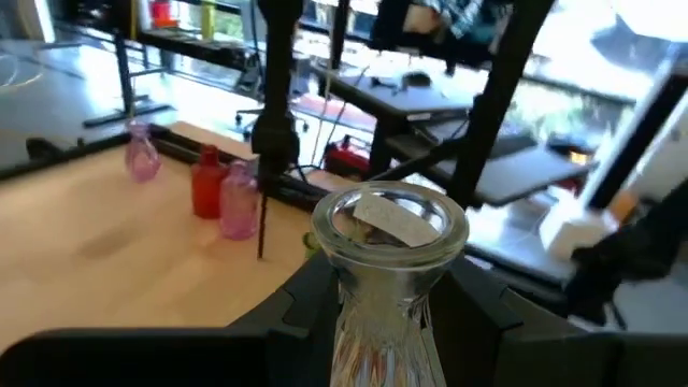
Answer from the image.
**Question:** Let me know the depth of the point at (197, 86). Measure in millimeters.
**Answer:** Approx. 3479mm.

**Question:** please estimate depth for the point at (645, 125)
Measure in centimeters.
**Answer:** Approx. 185.2cm.

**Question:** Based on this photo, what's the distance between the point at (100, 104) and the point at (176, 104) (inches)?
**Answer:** Approx. 23.2in.

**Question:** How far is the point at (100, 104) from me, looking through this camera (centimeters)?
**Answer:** Approx. 288.3cm.

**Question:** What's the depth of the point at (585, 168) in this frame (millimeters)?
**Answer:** Approx. 937mm.

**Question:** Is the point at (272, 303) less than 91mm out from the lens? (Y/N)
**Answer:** Y.

